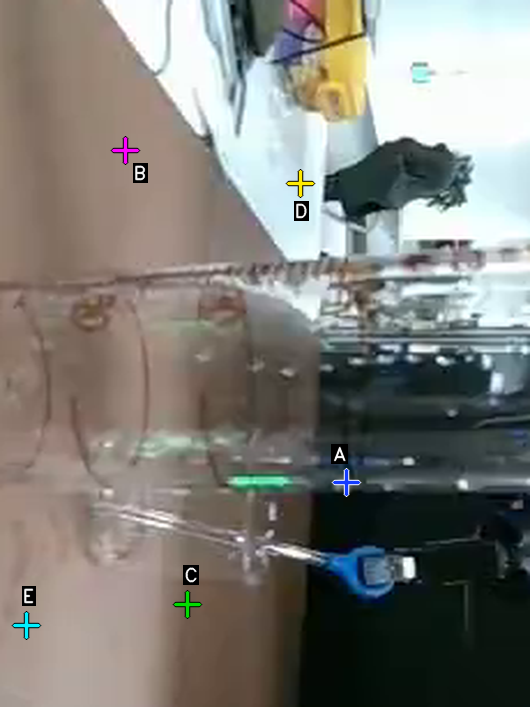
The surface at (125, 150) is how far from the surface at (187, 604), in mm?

Roughly 438 mm

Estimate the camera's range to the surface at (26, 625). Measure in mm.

Roughly 533 mm

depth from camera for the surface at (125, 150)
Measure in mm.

Roughly 688 mm

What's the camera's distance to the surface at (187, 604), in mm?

Roughly 864 mm

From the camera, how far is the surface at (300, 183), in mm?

Roughly 1383 mm

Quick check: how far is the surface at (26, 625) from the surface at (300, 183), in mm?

Roughly 969 mm

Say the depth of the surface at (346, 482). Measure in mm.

Roughly 112 mm

